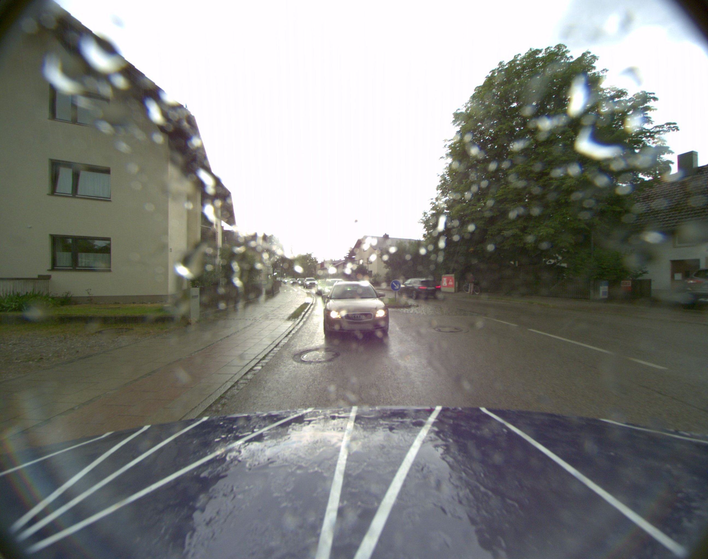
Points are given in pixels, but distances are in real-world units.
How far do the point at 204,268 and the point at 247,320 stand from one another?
571cm

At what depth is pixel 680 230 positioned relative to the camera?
12.0 meters

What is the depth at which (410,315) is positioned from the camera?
1060 cm

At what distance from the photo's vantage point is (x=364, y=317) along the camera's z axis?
591cm

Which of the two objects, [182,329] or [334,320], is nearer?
[334,320]

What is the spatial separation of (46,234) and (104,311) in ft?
14.0

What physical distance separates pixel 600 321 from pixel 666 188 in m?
15.1

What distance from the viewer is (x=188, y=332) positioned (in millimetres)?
7450

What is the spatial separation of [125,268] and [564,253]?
817 inches

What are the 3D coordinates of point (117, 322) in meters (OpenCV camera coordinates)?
(-6.90, 1.17, 7.22)

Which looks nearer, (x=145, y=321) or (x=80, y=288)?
(x=145, y=321)

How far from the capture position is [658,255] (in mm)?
13303

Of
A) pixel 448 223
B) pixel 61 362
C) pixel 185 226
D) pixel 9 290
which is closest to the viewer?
pixel 61 362

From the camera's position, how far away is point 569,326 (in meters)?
7.60

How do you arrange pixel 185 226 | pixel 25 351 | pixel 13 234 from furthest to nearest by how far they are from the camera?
pixel 185 226
pixel 13 234
pixel 25 351

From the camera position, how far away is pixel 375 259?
48.4m

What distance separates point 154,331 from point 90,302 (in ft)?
19.1

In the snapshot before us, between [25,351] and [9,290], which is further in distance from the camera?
[9,290]

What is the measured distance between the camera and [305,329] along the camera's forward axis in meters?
8.17

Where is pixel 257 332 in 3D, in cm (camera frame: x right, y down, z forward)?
(-302, 154, 769)

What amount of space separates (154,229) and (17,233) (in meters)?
4.15

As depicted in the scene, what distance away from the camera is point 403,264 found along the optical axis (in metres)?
30.1

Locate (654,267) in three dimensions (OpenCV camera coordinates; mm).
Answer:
(16171, -777, 13421)
